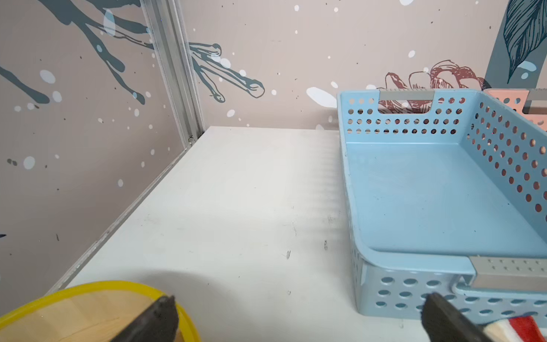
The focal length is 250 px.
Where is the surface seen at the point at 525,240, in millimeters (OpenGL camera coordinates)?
(249, -64, -226)

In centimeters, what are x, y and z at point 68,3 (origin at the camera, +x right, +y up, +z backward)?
(-23.6, 18.2, -30.8)

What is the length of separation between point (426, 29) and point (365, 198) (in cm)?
29.7

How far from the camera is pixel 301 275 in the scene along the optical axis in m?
0.233

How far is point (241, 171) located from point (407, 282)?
26.3 centimetres

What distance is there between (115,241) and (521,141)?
459 mm

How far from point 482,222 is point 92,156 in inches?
18.74

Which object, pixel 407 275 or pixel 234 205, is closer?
pixel 407 275

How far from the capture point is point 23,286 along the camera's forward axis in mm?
286

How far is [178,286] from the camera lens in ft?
0.793

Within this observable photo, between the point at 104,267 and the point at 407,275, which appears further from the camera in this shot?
the point at 104,267

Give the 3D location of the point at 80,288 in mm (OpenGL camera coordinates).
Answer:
(-122, -70, -173)

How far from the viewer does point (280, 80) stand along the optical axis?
47.2 centimetres

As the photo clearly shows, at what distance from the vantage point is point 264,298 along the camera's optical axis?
221 millimetres

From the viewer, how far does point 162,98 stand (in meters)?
0.470

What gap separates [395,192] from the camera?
0.994 ft

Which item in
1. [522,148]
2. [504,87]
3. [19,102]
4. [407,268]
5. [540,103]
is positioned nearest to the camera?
[407,268]

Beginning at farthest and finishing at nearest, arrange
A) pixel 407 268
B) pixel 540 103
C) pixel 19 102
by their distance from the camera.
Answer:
1. pixel 540 103
2. pixel 19 102
3. pixel 407 268

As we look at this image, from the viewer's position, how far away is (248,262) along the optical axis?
25.2 centimetres

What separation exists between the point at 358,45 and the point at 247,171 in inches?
10.92

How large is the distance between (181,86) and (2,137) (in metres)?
0.269

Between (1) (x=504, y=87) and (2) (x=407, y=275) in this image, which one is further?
(1) (x=504, y=87)

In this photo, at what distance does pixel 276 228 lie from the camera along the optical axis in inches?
11.06
